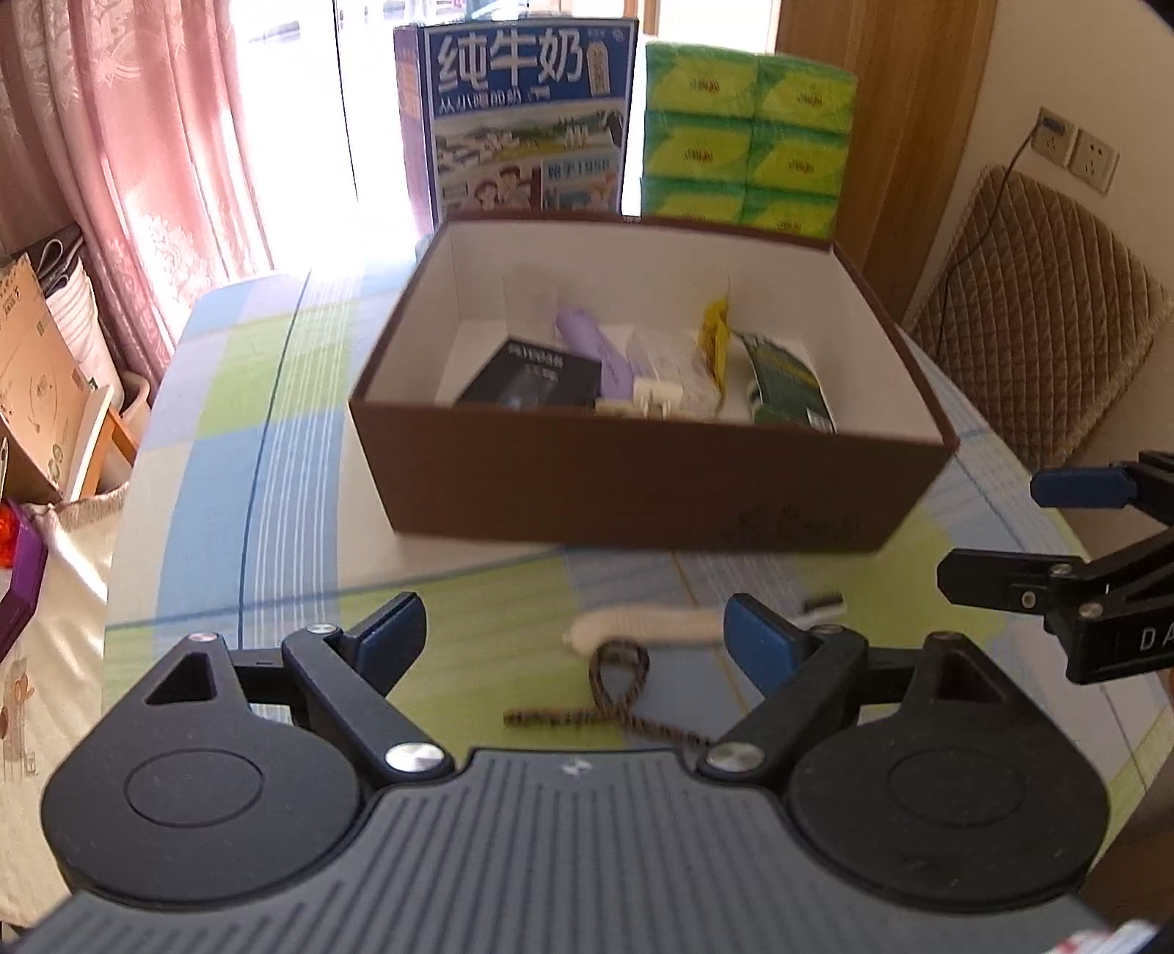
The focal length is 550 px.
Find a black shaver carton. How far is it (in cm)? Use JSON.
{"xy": [529, 375], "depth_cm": 38.0}
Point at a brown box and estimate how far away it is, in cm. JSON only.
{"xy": [646, 478], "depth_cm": 28.1}
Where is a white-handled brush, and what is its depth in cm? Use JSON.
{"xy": [646, 628], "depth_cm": 29.7}
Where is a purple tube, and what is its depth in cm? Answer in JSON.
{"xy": [588, 346], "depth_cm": 43.4}
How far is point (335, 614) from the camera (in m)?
0.30
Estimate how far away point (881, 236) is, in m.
0.80
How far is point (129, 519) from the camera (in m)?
0.33
